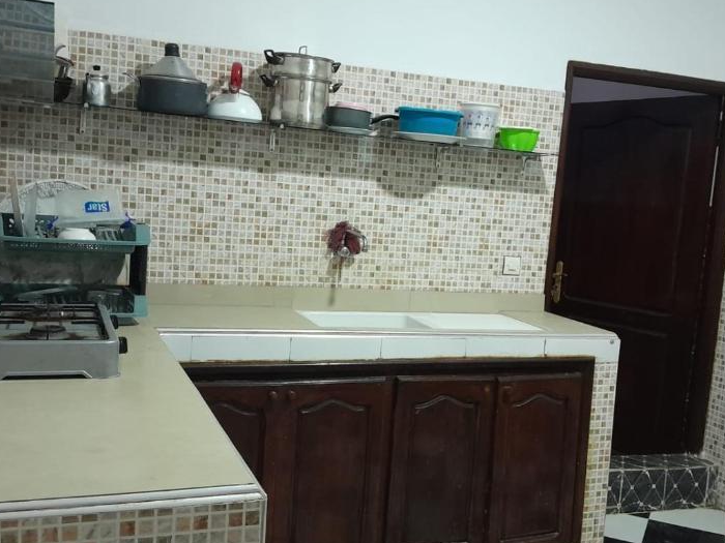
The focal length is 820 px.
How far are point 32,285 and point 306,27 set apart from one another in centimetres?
144

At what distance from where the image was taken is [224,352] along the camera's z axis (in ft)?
8.42

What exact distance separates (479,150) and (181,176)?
1.21 metres

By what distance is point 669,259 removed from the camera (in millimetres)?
3870

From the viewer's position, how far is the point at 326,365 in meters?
2.68

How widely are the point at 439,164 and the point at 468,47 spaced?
19.4 inches

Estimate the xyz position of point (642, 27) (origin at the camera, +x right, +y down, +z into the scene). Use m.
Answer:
(1.22, -1.07, 3.59)

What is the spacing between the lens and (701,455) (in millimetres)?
3890

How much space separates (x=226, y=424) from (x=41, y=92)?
3.81 ft

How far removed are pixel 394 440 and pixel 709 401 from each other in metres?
1.86

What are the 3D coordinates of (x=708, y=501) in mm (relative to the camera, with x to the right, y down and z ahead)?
(1614, 1071, 3788)

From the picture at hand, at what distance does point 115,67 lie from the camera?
9.52 ft

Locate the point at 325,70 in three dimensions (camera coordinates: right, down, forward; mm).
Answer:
(-132, -724, 2975)

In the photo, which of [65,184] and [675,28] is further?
[675,28]

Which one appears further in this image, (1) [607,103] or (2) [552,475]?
(1) [607,103]

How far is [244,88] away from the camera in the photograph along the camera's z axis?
307cm

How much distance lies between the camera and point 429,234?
3378 mm

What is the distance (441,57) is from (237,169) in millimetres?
949

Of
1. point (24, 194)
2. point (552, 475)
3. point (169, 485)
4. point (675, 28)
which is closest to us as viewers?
point (169, 485)

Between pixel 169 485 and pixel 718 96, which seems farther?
pixel 718 96

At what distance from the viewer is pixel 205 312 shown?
2.89m

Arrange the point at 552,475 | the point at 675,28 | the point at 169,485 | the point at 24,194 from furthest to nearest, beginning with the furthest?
1. the point at 675,28
2. the point at 552,475
3. the point at 24,194
4. the point at 169,485

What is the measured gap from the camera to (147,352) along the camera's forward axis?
6.96 feet
